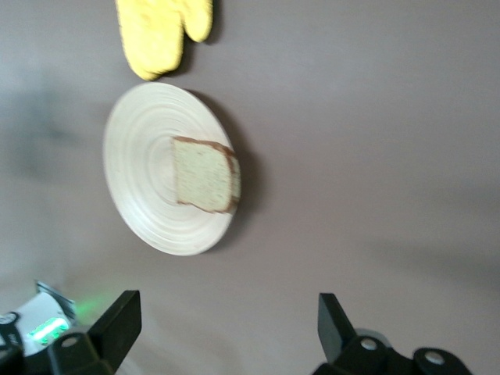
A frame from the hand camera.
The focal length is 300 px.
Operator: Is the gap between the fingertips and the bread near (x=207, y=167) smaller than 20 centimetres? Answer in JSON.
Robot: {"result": false}
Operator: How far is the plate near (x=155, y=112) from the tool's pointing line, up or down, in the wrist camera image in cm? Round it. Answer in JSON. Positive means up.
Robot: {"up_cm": 15}
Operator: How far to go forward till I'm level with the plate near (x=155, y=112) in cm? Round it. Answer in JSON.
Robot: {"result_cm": 37}
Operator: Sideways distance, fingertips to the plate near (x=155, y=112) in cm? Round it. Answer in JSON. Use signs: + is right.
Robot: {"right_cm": -15}
